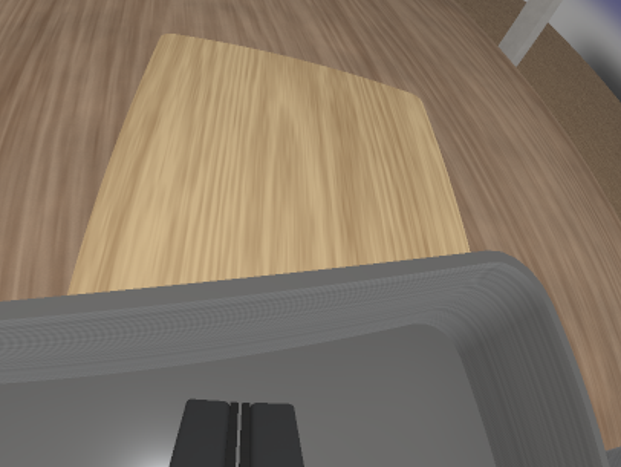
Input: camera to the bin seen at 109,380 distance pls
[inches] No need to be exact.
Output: 5
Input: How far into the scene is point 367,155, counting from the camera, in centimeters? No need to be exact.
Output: 26
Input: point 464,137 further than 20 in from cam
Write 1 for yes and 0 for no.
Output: 0
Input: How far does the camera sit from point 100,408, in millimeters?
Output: 129
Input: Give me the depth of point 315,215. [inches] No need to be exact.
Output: 9
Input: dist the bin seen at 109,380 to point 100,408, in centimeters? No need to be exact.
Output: 1
